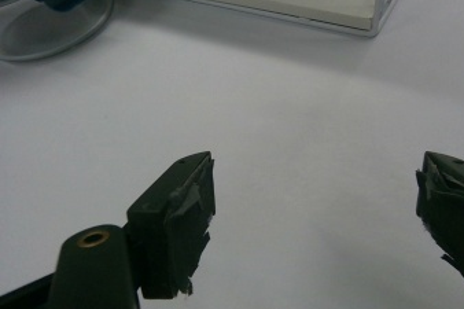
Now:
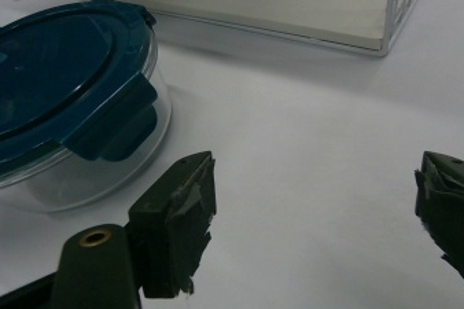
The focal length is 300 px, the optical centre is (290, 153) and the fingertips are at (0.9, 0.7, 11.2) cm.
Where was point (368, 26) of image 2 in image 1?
[358, 5]
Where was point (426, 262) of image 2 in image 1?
[424, 252]
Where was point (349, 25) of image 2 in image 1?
[338, 4]
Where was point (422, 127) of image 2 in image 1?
[414, 109]
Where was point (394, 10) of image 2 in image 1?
out of view
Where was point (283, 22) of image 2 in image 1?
[271, 0]
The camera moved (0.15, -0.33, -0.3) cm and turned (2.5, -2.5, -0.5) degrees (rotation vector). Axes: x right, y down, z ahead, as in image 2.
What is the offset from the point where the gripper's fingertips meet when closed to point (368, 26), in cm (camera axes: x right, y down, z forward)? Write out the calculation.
In image 1: (358, 5)
Lens distortion: small
Corrected for the turn = (358, 5) rotated by (-2.5, 2.5, 0.5) degrees = (372, 20)
Parallax in y = 20 - 26 = -6 px, too small to triangulate
Estimated depth: about 23.2 cm
Right of the camera = (x - centre x) * depth / focal length = (368 - 290) * 23.2 / 300 = 6.0 cm
Down from the camera = (y - centre y) * depth / focal length = (26 - 153) * 23.2 / 300 = -9.8 cm
From the fingertips = (right, down, depth) - fingertips = (6.0, -9.8, 23.2) - (0.9, 0.7, 11.2) = (5.1, -10.5, 12.0) cm
Would closing now pinch that exact spot? no
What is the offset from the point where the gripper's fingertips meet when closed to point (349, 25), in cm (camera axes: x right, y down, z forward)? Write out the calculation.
In image 1: (338, 4)
Lens distortion: small
Corrected for the turn = (338, 4) rotated by (-2.5, 2.5, 0.5) degrees = (352, 19)
Parallax in y = 19 - 25 = -6 px, too small to triangulate
Estimated depth: about 23.7 cm
Right of the camera = (x - centre x) * depth / focal length = (349 - 290) * 23.7 / 300 = 4.7 cm
Down from the camera = (y - centre y) * depth / focal length = (25 - 153) * 23.7 / 300 = -10.1 cm
From the fingertips = (right, down, depth) - fingertips = (4.7, -10.1, 23.7) - (0.9, 0.7, 11.2) = (3.8, -10.8, 12.5) cm
Would closing now pinch that exact spot? no
